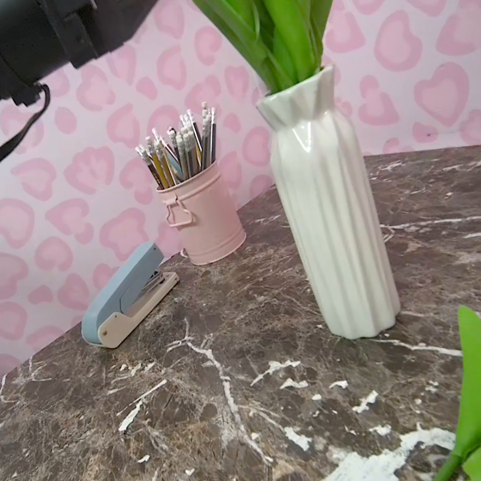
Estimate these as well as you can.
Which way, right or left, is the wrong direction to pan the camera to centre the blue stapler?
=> right
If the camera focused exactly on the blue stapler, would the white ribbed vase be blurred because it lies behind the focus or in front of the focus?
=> in front of the focus
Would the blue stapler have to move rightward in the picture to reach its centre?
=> yes
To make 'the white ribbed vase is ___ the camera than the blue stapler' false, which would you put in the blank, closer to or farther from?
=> farther from
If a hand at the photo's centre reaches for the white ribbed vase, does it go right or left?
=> right
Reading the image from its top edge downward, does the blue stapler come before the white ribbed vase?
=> no
